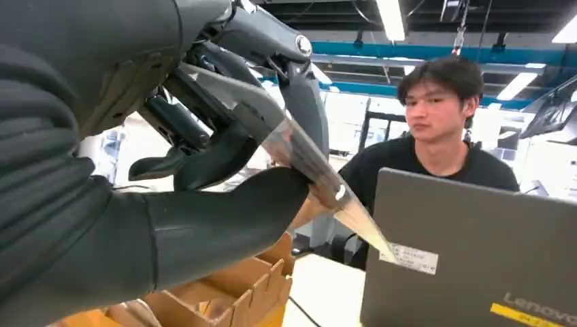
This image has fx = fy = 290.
<question>Where along the depth axis is the point at (382,194), counting from the camera?
[A] 66.9 centimeters
[B] 141.5 centimeters
[C] 31.6 centimeters
[D] 299.4 centimeters</question>
<answer>C</answer>
